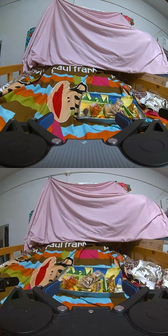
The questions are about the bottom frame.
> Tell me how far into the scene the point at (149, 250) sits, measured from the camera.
Roughly 54.1 cm from the viewpoint.
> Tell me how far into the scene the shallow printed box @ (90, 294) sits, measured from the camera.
Roughly 37.7 cm from the viewpoint.
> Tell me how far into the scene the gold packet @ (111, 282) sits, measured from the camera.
Roughly 41.2 cm from the viewpoint.
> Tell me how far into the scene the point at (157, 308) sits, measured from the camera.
Roughly 4.2 cm from the viewpoint.
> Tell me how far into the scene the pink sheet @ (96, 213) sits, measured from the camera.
Roughly 84.0 cm from the viewpoint.
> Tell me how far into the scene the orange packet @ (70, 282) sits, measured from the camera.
Roughly 47.0 cm from the viewpoint.
